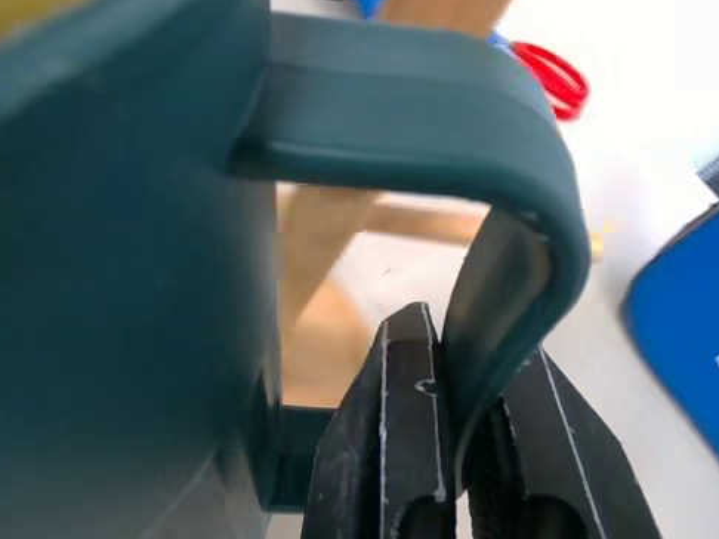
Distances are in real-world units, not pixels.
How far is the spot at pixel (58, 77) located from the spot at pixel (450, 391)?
5 cm
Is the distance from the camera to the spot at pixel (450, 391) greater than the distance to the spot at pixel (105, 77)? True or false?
true
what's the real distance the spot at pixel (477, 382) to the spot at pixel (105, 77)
5 cm
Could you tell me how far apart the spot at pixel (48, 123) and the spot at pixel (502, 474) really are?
5 cm
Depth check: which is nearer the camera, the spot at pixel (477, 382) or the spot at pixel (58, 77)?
the spot at pixel (58, 77)
